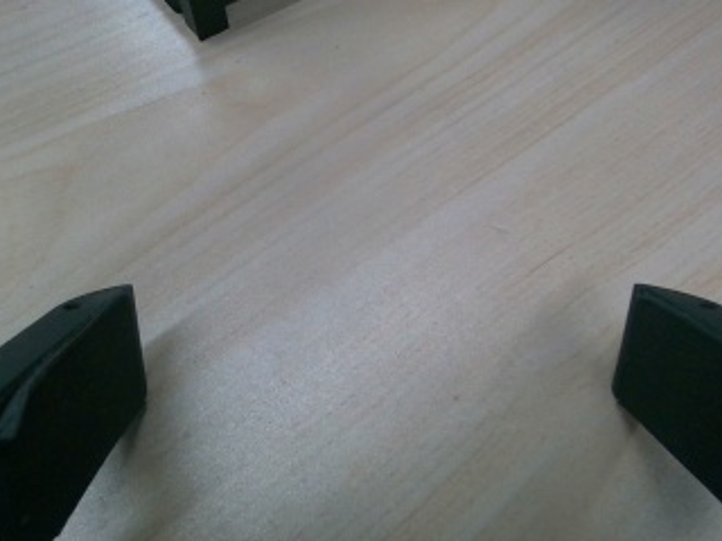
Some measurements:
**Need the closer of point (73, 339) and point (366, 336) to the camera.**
point (73, 339)

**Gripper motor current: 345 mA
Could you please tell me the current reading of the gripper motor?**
The gripper motor current reads 345 mA.

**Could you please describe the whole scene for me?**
The camera looks down on a light surface with streaks of wood grain running diagonally across it. Dark gripper fingers reach in from the left and right edges, and nothing is held between them. Part of a black object can be seen at the top edge, towards the left.

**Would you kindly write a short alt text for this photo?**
A close view from a gripper camera, with a dark jaw on each side and a mostly bare, pale surface between them.

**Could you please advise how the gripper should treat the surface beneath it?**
Please lower the gripper slowly and avoid dragging its tips, so the wood-grained surface isn't scratched.

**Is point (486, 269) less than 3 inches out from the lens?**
No.

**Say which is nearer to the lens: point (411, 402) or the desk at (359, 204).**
point (411, 402)

